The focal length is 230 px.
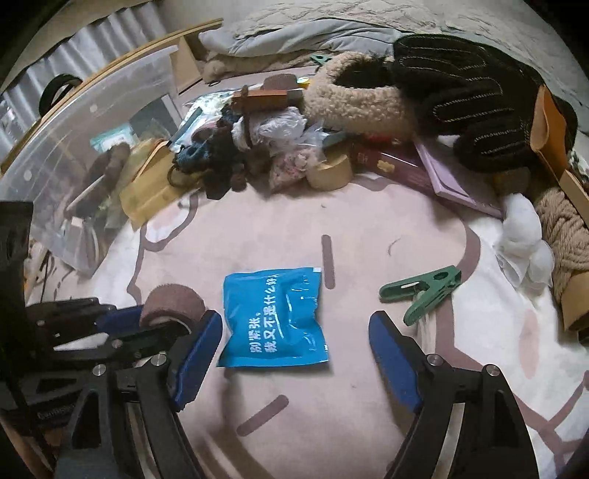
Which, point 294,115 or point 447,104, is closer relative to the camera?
point 447,104

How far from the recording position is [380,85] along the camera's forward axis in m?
0.153

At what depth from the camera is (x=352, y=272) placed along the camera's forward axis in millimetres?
140

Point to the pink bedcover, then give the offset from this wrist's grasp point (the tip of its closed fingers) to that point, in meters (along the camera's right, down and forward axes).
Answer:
(368, 228), offset (0.050, -0.054, 0.025)

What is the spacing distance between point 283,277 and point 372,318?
0.182ft

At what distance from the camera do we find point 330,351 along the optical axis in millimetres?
115

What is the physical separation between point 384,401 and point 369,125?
0.608 feet

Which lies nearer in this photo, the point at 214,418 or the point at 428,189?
the point at 214,418

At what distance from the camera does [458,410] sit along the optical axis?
0.075 m

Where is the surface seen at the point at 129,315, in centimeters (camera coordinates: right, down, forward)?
(-11.6, 4.3, 12.2)

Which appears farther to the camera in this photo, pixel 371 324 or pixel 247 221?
pixel 247 221

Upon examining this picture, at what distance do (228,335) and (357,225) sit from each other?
116 millimetres

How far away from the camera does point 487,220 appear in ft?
0.423

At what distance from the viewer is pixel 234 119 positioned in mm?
200

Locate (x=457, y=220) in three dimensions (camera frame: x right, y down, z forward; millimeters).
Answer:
(118, -25, 136)

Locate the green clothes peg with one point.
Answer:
(422, 293)

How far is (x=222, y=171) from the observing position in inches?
8.63

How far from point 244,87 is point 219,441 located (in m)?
0.257

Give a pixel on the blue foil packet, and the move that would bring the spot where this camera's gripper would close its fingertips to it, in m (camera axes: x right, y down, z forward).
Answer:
(274, 317), offset (-0.012, -0.003, -0.014)

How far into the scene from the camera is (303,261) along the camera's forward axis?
0.153m

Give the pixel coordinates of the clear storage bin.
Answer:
(80,175)
